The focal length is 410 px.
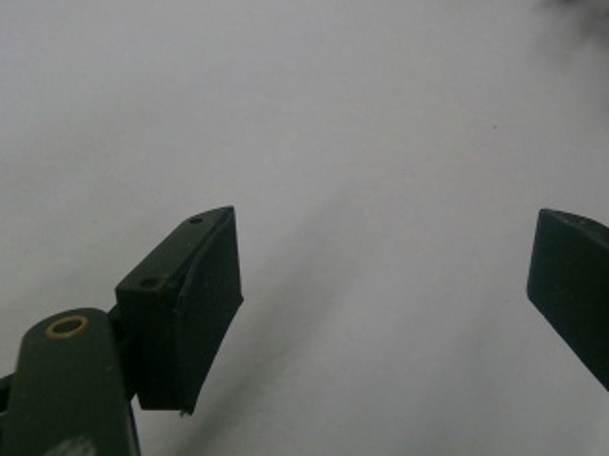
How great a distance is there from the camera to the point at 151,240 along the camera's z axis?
6.04 inches

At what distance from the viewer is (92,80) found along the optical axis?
17.8 cm

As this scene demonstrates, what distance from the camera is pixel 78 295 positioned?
0.464 ft

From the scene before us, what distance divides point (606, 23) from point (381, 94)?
8.53 inches

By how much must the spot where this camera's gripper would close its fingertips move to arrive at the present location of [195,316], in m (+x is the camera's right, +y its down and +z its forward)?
(-0.040, 0.014, -0.034)

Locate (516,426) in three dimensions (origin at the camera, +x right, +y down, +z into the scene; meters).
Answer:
(0.080, 0.075, 0.147)

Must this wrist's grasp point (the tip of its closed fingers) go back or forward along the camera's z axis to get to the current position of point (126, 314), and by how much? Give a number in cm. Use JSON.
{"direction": "back", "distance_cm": 4.0}

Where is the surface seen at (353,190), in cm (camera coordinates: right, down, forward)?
(2.1, -1.6, 17.9)

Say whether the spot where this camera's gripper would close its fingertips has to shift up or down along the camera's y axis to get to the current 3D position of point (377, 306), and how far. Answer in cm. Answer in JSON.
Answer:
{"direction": "down", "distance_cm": 2.9}

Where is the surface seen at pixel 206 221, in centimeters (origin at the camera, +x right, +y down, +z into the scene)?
(-2.1, -0.1, 9.2)

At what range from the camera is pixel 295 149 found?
0.182 metres

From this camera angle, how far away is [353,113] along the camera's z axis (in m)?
0.198

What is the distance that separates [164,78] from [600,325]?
18.2 cm

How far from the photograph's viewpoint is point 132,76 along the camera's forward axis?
18.3 centimetres

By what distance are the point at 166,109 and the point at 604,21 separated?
0.318m

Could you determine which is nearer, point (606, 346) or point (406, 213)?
point (606, 346)

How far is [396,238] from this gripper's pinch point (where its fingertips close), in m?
0.066

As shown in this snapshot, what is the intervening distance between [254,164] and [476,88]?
0.138 meters

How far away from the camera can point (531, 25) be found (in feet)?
0.866

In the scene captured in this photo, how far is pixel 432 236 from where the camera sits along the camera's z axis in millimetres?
177

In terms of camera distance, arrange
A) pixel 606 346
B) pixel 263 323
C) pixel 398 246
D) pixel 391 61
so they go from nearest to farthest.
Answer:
1. pixel 606 346
2. pixel 263 323
3. pixel 398 246
4. pixel 391 61

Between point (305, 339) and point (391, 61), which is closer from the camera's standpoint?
point (305, 339)

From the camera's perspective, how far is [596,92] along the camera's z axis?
0.248 metres

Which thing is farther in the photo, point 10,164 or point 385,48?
point 385,48

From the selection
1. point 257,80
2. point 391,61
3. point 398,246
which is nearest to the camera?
point 398,246

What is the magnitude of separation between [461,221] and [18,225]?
17.1 centimetres

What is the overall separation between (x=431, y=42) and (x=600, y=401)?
201 millimetres
